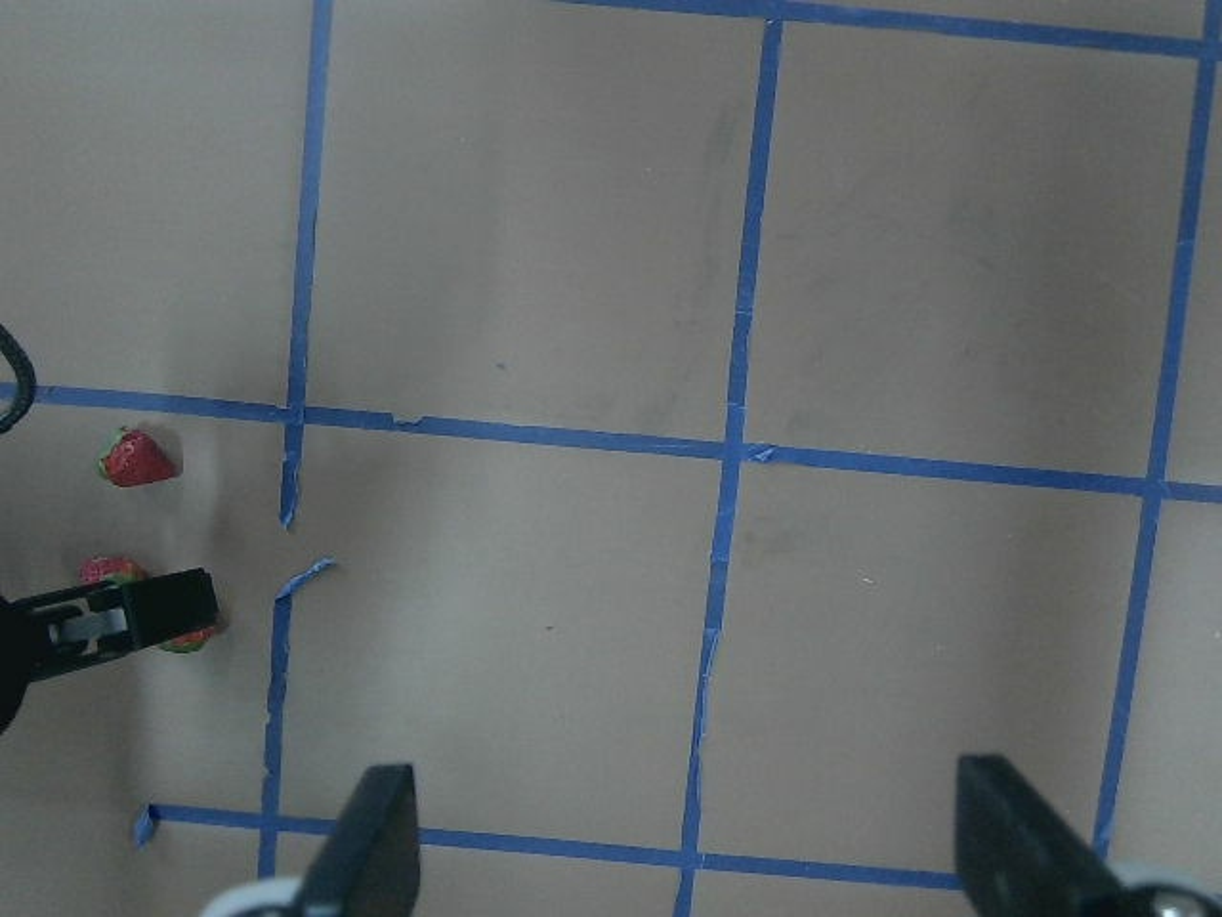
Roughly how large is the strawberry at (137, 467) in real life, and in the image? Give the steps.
Real size ≈ 2.9 cm
Edges: (112, 442), (153, 483)
Size in the image = √((153 - 112)² + (483 - 442)²) = 58 px
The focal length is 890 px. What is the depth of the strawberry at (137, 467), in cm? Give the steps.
Distance from the camera = focal length · real size / size in the image = 890 · 2.9 / 58 = 44.5 cm
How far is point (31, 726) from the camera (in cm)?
50.7
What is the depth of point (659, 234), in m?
0.482
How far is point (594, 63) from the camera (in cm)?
47.4
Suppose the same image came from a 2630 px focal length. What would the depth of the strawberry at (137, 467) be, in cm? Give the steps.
Distance from the camera = focal length · real size / size in the image = 2630 · 2.9 / 58 = 131.5 cm
